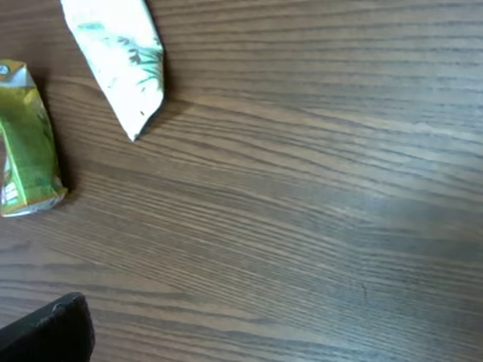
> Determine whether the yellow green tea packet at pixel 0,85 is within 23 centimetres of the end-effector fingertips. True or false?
false
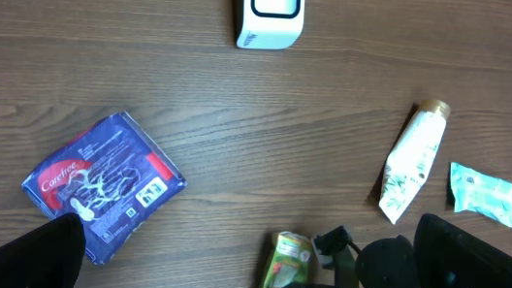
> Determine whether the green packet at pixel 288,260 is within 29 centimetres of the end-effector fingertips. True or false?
false
